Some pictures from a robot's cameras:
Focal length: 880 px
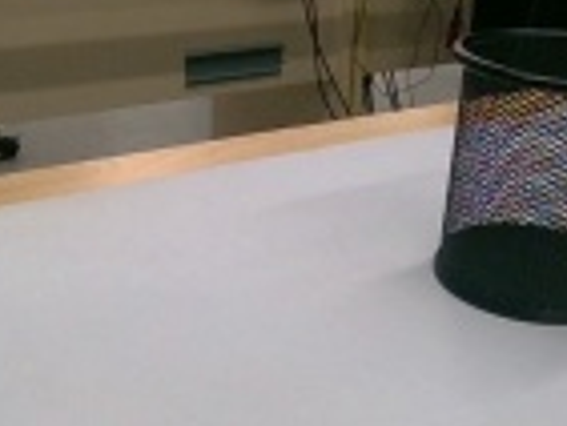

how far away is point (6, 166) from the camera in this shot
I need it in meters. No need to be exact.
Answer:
2.12 meters
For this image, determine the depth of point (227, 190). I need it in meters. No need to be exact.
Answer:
0.46 meters
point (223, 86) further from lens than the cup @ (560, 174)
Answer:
yes
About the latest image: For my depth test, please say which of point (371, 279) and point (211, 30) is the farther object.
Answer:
point (211, 30)
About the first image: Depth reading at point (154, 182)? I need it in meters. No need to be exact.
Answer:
0.47 meters
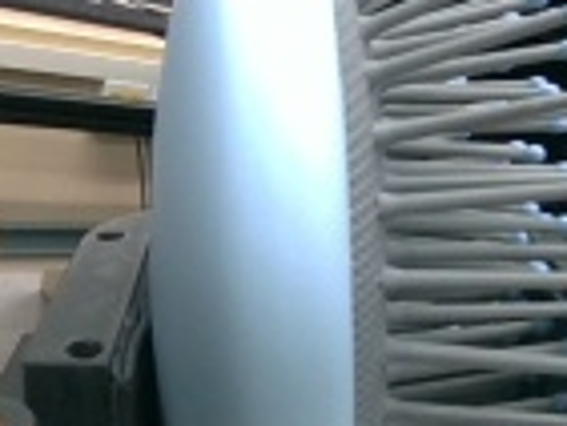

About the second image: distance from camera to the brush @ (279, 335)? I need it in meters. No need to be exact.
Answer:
0.07 meters
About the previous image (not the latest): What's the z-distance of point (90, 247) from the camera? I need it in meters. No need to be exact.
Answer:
0.40 meters
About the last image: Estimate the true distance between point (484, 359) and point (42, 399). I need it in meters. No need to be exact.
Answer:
0.04 meters
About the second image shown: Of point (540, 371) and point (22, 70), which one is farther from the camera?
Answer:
point (22, 70)
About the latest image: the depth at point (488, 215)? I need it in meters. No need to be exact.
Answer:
0.09 meters
